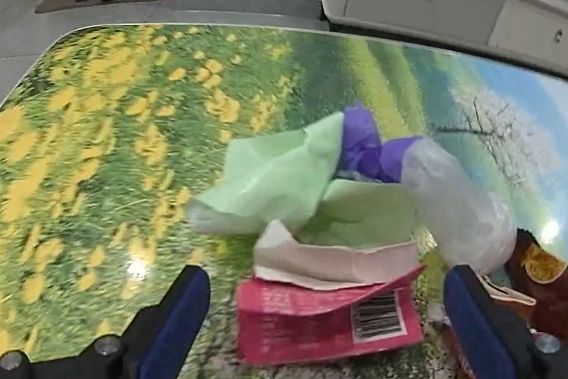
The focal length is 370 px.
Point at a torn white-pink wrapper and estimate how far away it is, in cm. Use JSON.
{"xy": [333, 261], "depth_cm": 13.0}
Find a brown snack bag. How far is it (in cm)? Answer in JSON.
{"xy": [556, 288], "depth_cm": 13.6}
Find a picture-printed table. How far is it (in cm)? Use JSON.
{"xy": [32, 185], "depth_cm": 15.7}
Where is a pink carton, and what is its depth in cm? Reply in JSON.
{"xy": [327, 321], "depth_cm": 12.8}
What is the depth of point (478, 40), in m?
1.28
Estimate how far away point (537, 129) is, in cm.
28.1
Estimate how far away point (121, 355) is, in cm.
6.6
